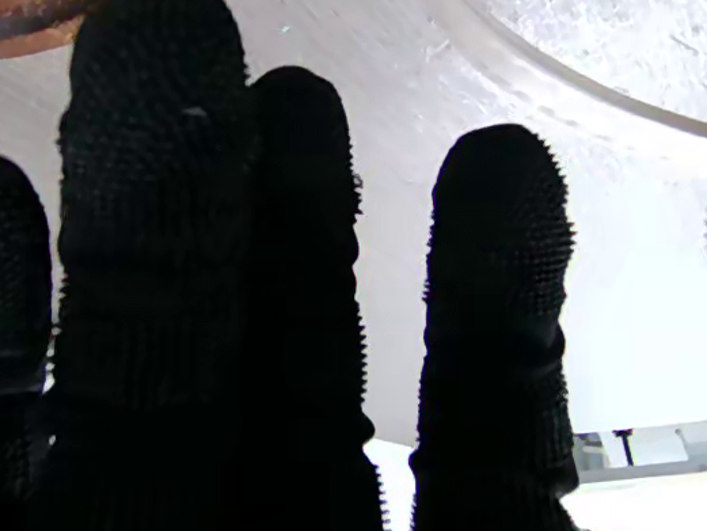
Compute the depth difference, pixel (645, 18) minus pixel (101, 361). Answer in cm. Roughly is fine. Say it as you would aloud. Twelve centimetres.
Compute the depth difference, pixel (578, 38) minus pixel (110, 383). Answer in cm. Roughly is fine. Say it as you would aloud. Twelve centimetres.
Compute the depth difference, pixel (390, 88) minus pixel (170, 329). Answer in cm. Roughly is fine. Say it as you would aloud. Thirteen centimetres.
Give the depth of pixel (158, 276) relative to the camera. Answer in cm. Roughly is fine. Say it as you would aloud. Six centimetres.
